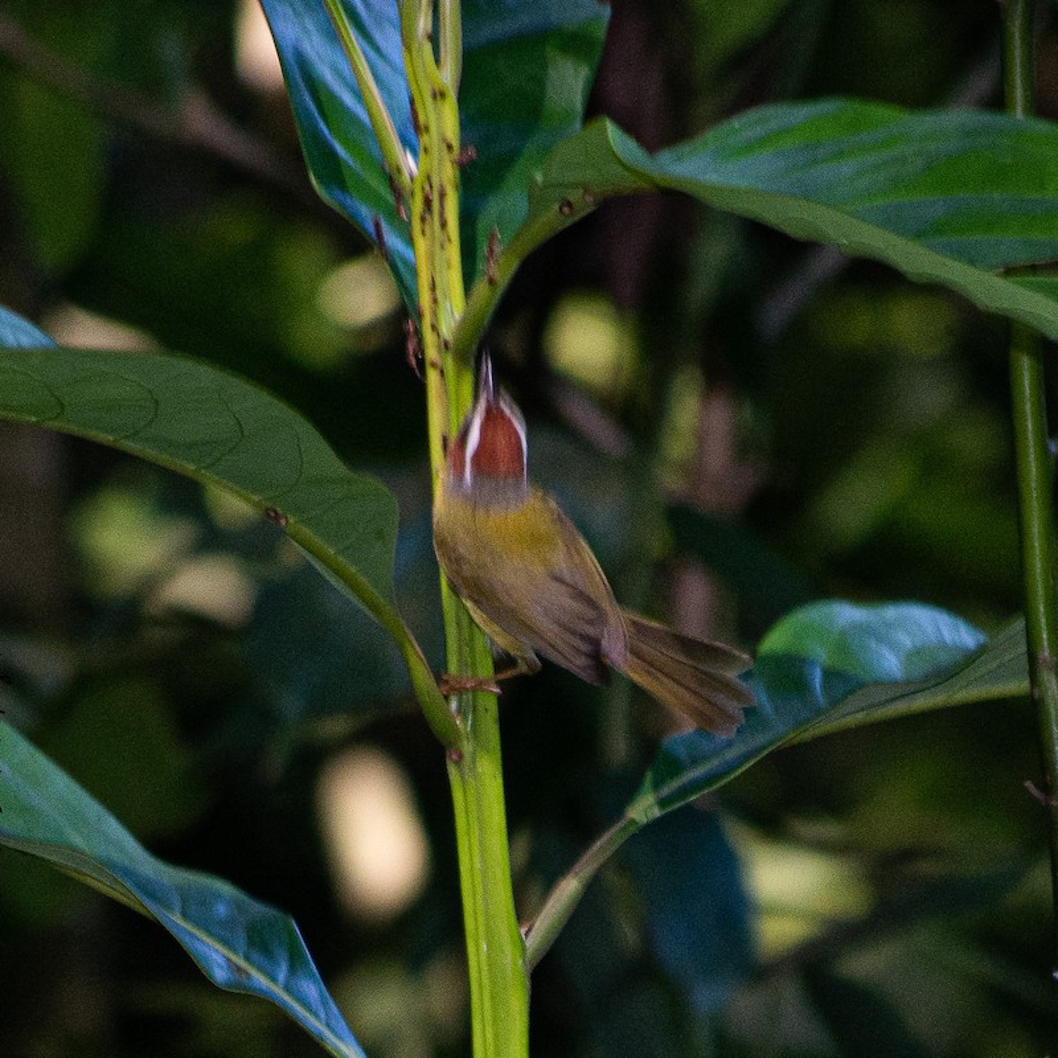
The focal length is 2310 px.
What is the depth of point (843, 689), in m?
0.42
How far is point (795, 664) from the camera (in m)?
0.43
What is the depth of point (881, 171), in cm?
36.5
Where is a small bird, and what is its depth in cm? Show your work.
Position in the image: (557, 578)
Edge pixels: (446, 454), (720, 733)
Apparent size = √((720 - 446)² + (733 - 454)²) = 391 px
Real size ≈ 9.2 cm
Distance = focal length · real size / apparent size = 2310 · 9.2 / 391 = 54.4 cm
